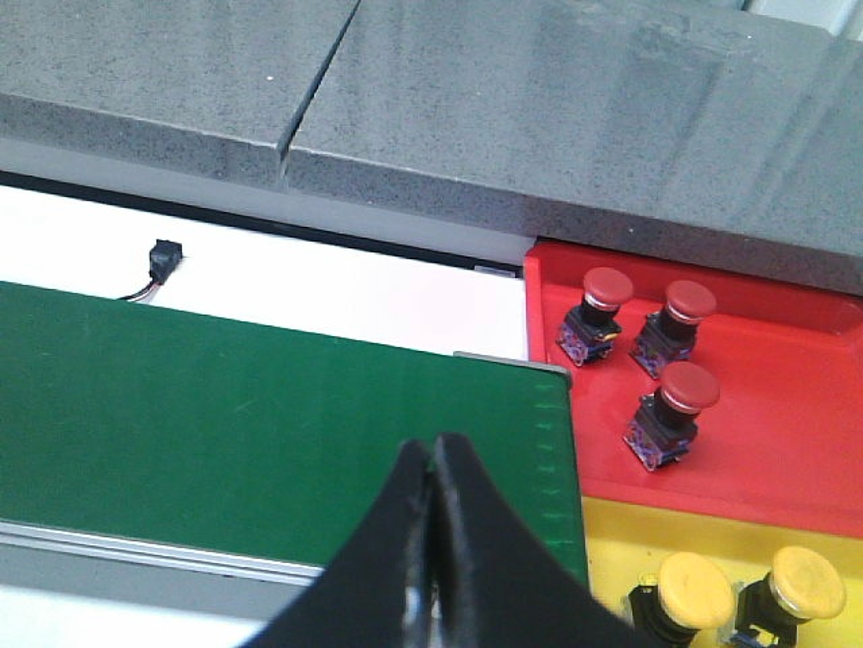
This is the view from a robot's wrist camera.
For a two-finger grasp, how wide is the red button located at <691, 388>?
3.6 cm
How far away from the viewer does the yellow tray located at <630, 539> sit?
42.4 cm
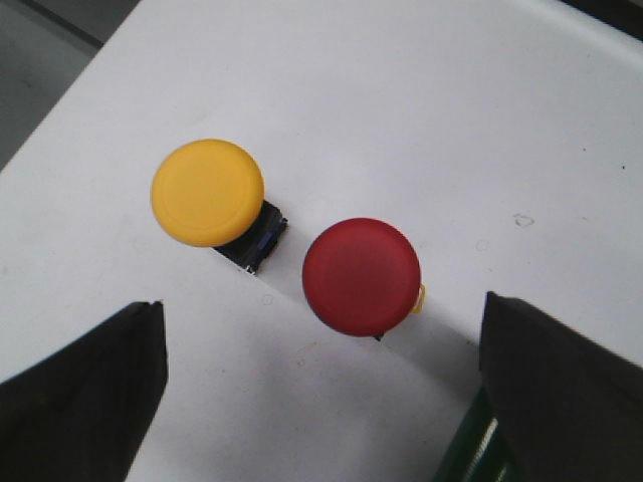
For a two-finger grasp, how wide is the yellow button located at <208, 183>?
3.8 cm
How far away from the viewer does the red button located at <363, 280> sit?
15.9 cm
